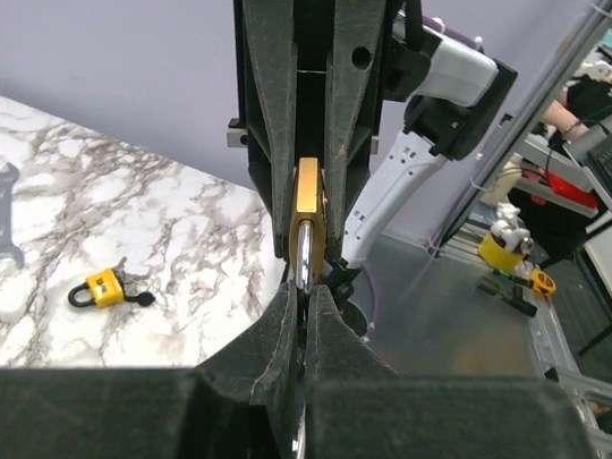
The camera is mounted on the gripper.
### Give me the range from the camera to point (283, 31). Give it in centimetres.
17.7cm

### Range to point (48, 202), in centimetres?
71.3cm

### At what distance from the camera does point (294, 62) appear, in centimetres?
17.8cm

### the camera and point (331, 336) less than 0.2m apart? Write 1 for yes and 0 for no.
1

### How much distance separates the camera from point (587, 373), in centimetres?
203.2cm

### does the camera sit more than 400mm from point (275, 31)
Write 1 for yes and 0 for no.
0

